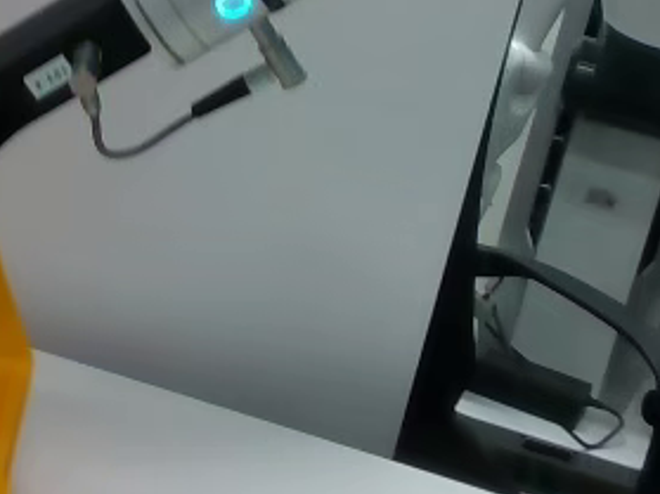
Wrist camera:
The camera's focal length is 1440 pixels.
(1) What's the front-to-back distance from point column 372, row 173 to point column 599, row 15, relative to the camera (centimetres)?
Solution: 156.0
(2) Of point column 571, row 183 and point column 157, row 410, which is a longer way from the camera?
Solution: point column 571, row 183
(3) the depth at point column 261, row 421 (centimetres)?
Solution: 82.0
